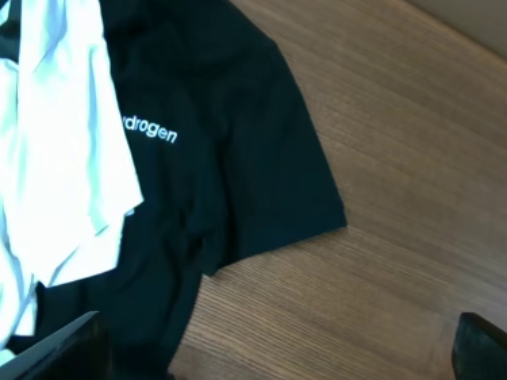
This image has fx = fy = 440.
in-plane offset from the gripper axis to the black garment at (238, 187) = left by 3.9 cm, then down by 9.2 cm
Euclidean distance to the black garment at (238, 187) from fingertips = 26.9 cm
